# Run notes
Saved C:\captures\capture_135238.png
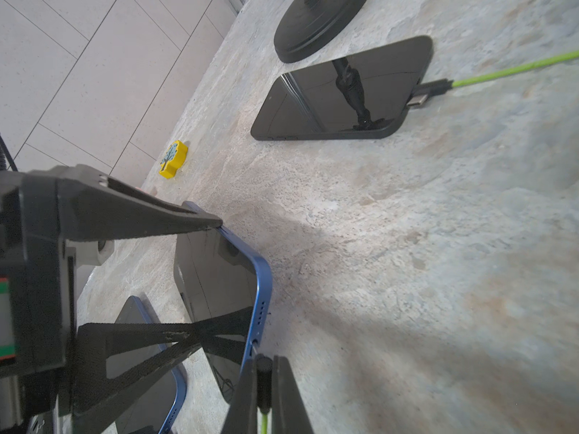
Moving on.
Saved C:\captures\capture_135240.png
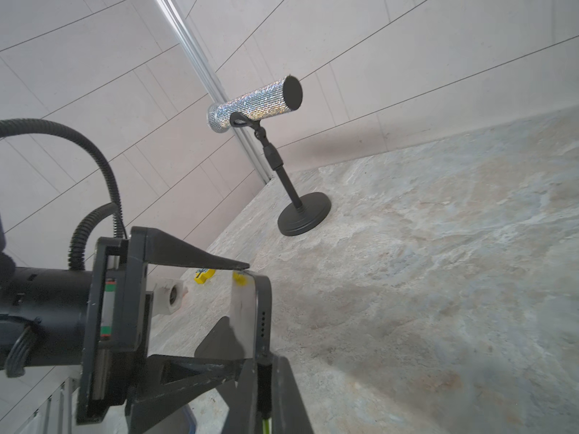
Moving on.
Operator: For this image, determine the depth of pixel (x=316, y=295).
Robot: About 32.8 cm.
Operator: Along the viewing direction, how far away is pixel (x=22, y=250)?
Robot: About 44.6 cm.
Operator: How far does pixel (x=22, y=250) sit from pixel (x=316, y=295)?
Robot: About 60.2 cm.
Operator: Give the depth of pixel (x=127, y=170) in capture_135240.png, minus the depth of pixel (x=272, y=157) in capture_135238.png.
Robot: 35.0 cm.
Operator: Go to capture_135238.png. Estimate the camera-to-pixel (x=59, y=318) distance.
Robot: About 8.4 cm.
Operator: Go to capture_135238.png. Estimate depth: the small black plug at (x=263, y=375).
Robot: About 8.4 cm.
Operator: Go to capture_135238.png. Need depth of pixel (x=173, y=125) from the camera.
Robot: About 52.3 cm.
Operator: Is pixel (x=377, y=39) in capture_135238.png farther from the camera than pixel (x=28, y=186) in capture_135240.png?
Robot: No.
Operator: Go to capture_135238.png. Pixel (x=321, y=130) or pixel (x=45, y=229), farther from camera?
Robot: Pixel (x=321, y=130).
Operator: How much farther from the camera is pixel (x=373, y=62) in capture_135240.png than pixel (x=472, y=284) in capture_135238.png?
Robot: 36.4 cm.
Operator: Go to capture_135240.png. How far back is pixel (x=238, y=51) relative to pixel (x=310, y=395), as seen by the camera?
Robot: About 37.8 cm.
